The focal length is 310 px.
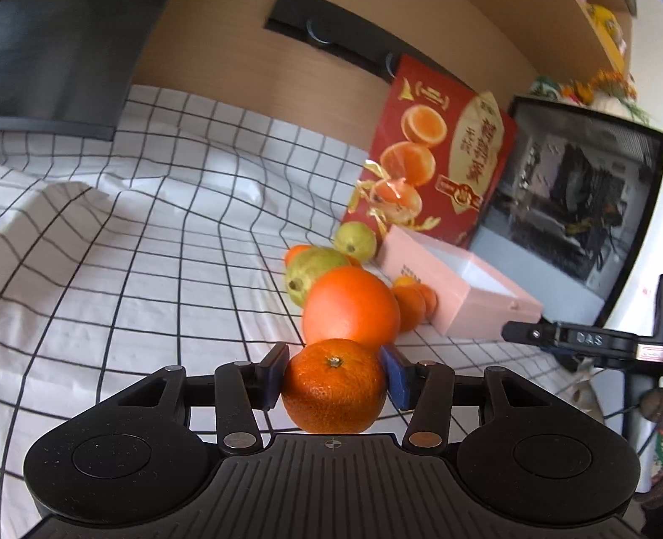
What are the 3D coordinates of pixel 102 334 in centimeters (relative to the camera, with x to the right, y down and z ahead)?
(-14.8, 4.2, 16.1)

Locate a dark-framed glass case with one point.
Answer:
(584,205)

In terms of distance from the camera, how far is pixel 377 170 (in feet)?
1.623

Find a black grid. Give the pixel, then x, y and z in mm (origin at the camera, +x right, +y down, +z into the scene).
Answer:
(163, 231), at (-195, -45, 328)

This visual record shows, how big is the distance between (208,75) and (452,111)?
15.91 inches

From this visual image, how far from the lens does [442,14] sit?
44.6 centimetres

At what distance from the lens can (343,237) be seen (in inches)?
16.99

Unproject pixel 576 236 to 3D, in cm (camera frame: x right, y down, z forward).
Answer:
(46.2, -6.3, 45.8)

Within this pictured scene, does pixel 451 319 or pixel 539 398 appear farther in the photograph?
pixel 451 319

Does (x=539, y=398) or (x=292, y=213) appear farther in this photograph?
(x=292, y=213)

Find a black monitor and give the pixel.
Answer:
(58,62)

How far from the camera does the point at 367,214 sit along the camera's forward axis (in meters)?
0.517

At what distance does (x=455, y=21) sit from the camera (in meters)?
0.461

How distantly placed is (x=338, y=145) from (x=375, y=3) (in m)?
0.286

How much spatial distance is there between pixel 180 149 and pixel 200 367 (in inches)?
12.91

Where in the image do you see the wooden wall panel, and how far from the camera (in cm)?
[247,67], 40.5 cm

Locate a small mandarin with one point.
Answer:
(333, 386)

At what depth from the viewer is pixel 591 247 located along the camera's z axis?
45.8 cm

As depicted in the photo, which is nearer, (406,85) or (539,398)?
(539,398)

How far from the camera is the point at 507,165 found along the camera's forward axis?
1.857 feet

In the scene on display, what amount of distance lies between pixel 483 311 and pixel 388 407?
0.675 ft

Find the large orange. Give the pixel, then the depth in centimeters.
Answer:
(350,304), 20.3 centimeters

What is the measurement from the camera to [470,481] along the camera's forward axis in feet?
0.148
